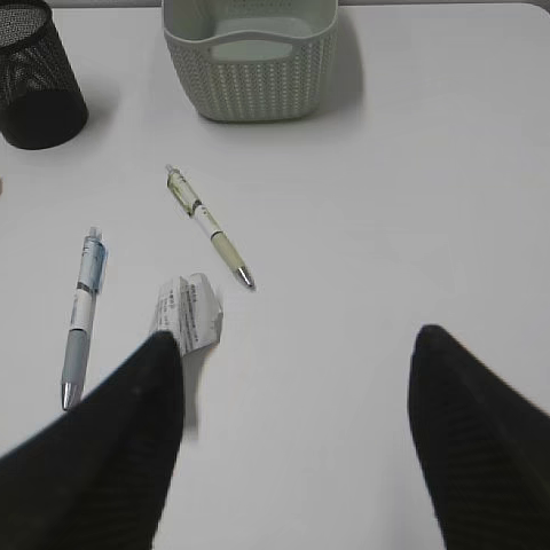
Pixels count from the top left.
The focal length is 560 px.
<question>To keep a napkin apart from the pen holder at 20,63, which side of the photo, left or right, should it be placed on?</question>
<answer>right</answer>
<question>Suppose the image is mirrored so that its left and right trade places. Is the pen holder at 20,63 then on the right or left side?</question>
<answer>right</answer>
